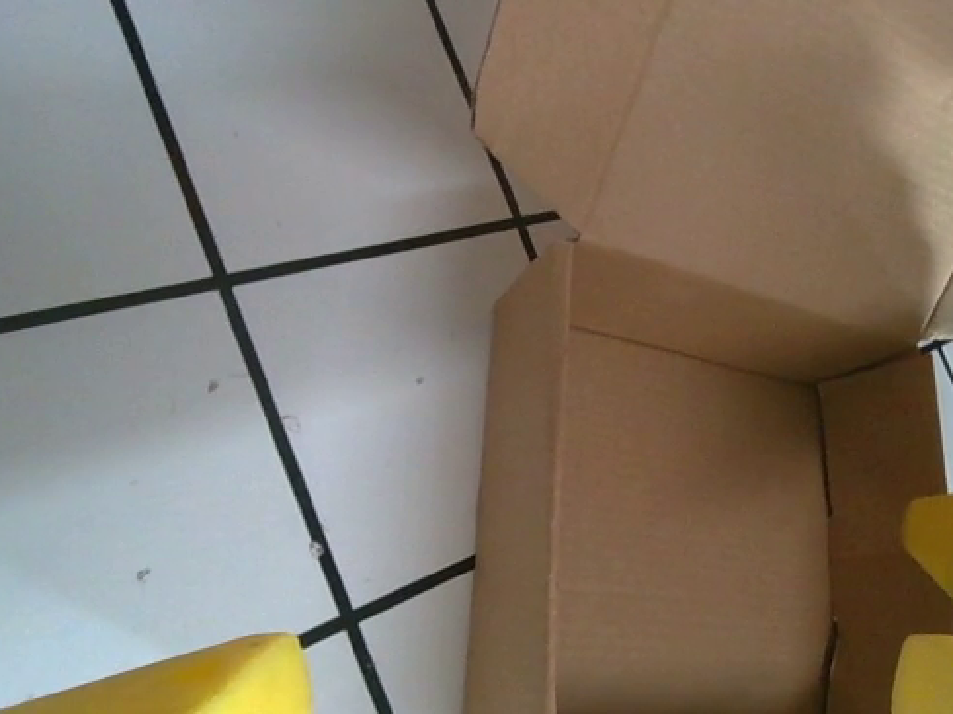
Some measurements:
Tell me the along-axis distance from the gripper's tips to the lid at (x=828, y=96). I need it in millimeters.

151 millimeters from the fingertips.

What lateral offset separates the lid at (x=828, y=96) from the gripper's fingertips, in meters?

About 0.06 meters to the right.

